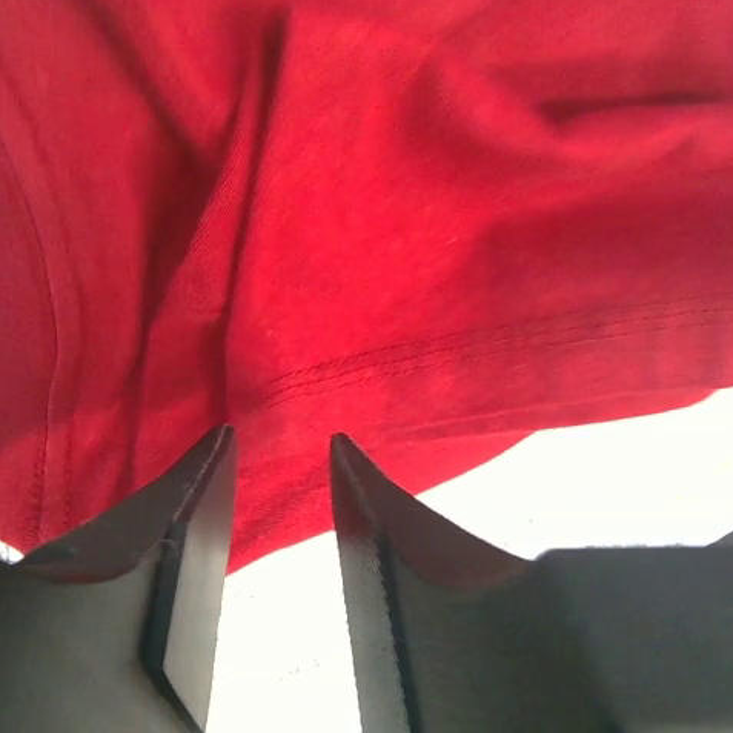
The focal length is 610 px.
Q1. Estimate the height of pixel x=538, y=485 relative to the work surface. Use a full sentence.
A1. Pixel x=538, y=485 is 0cm above the work surface.

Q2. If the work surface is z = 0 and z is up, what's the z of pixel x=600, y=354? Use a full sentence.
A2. Measured up from the work surface, pixel x=600, y=354 is at 4cm.

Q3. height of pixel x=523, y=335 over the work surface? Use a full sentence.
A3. Pixel x=523, y=335 is 3cm above the work surface.

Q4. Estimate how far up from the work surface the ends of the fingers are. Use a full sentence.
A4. To bring its tips level with the work surface, the hand must descend 3cm.

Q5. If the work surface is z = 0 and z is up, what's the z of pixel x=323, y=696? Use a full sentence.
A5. Measured up from the work surface, pixel x=323, y=696 is at 0cm.

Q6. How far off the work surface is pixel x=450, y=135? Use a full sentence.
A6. Measured up from the work surface, pixel x=450, y=135 is at 2cm.

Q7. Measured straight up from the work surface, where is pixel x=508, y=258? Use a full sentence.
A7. Measured up from the work surface, pixel x=508, y=258 is at 2cm.

